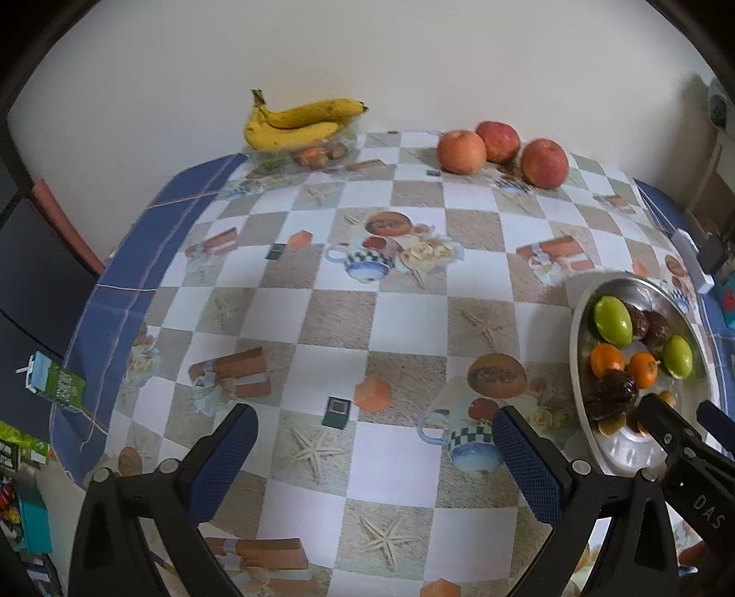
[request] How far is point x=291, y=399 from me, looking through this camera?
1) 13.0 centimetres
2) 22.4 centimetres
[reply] 2
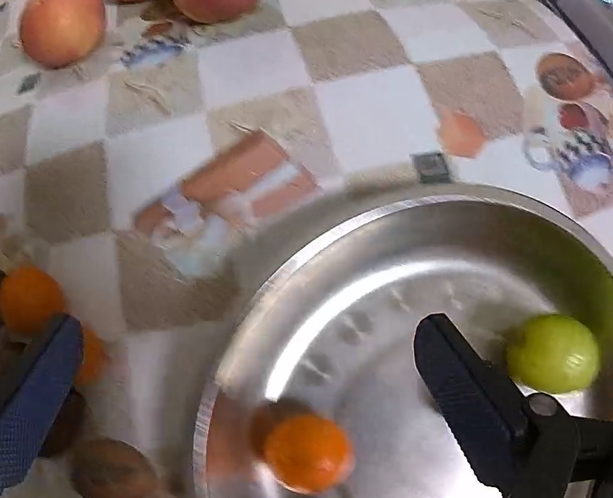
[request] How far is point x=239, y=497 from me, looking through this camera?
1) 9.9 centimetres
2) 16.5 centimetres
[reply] 2
